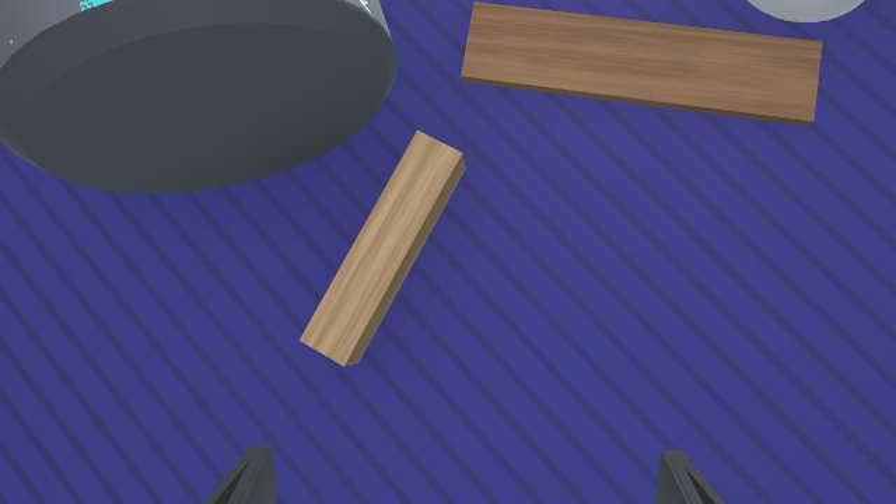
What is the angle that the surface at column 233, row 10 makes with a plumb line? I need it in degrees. About 37°.
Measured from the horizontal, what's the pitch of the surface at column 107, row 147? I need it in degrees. About 90°.
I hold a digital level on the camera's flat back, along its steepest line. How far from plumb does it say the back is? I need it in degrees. About 81°.
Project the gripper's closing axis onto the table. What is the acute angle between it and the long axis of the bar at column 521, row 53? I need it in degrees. About 10°.
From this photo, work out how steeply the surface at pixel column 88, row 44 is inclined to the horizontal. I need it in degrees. About 45°.
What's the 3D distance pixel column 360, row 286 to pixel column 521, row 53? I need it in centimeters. About 8.1 cm.
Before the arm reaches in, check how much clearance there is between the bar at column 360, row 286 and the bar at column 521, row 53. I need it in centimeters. About 2.3 cm.
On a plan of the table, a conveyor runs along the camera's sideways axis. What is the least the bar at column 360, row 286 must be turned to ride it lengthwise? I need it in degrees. About 61°.
